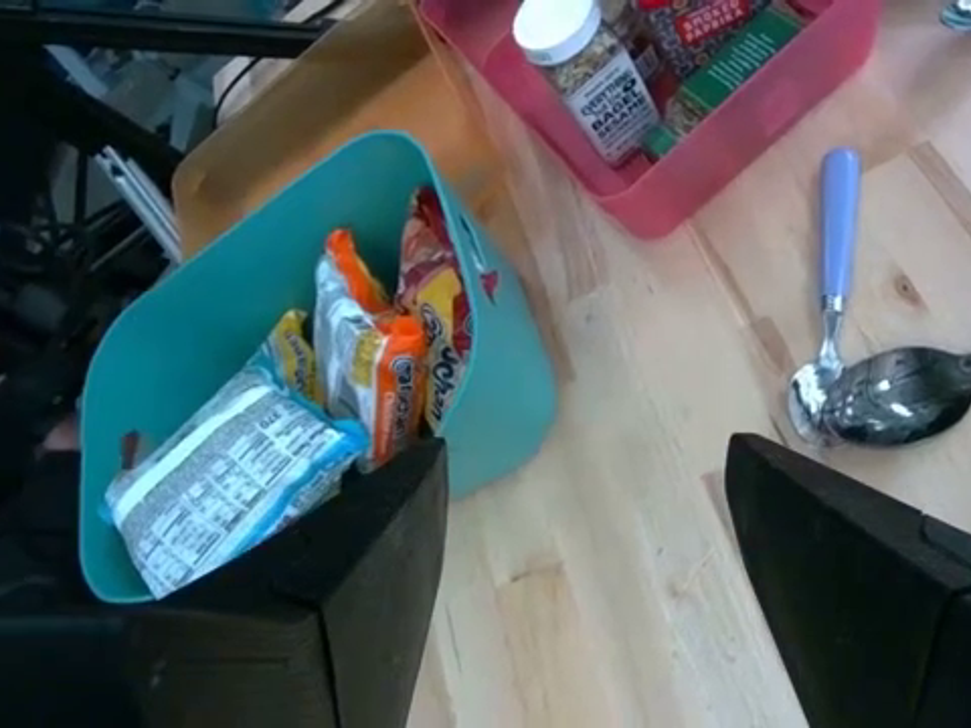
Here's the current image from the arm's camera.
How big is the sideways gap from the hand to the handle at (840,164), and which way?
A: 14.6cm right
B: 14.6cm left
A
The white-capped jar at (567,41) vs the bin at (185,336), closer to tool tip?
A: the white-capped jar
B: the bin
A
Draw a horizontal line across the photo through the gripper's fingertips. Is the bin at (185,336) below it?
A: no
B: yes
A
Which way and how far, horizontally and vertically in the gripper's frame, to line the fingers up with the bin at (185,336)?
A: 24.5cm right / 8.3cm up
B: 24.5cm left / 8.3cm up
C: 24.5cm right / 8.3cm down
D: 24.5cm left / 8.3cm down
D
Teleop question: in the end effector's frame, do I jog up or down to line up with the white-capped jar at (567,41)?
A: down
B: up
B
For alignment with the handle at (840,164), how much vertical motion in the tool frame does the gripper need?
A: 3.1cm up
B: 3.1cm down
A
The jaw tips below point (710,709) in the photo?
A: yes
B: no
B
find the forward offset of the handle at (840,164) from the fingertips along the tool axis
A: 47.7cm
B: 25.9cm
B
